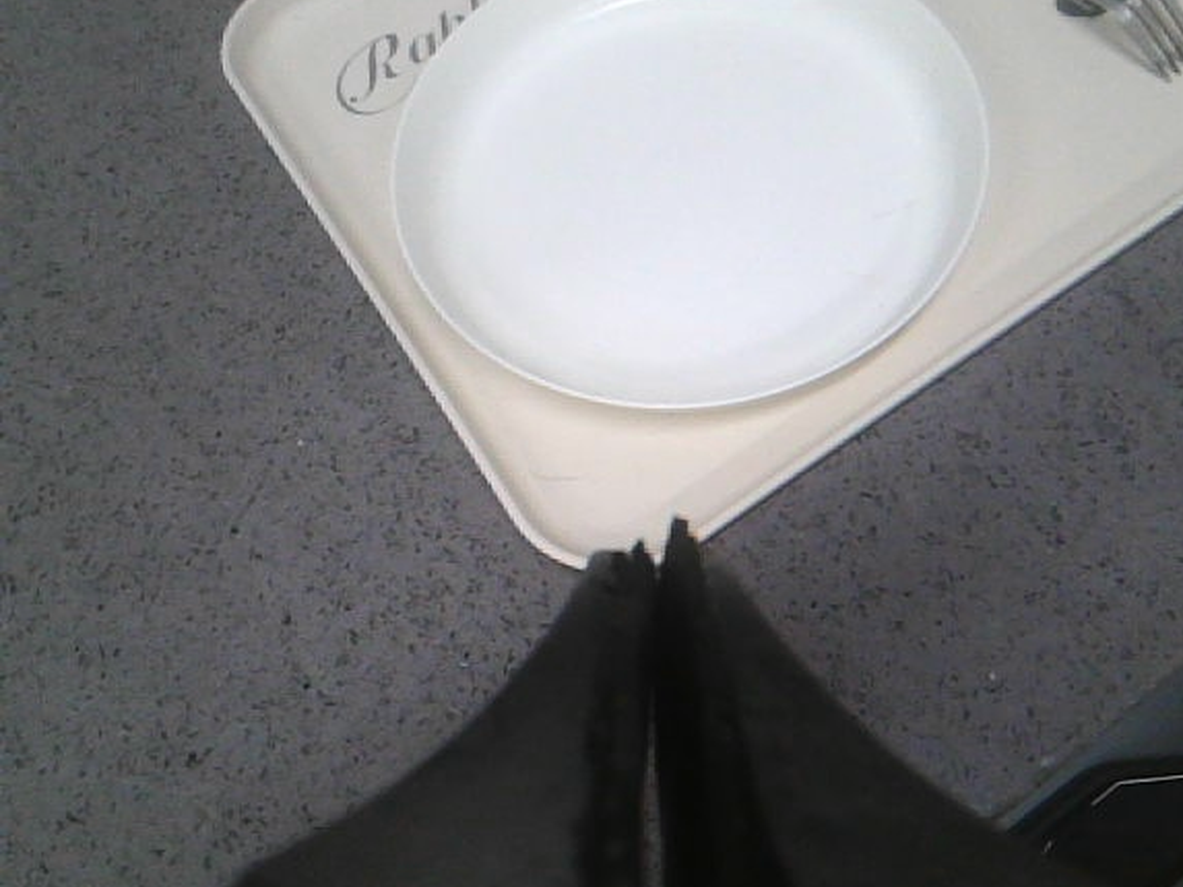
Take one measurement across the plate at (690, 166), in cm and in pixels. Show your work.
Physical size: about 18.4 cm
Edge pixels: (393, 176), (985, 176)
Size in pixels = 985 - 393 = 592 px
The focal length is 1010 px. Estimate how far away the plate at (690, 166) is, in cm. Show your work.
Distance = focal length * physical size / size in pixels = 1010 * 18.4 / 592 = 31.4 cm
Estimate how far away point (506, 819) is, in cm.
6.6
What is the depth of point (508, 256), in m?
0.325
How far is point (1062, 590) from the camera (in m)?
0.265
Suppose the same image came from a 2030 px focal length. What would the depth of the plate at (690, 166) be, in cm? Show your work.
Distance = focal length * physical size / size in pixels = 2030 * 18.4 / 592 = 63.1 cm
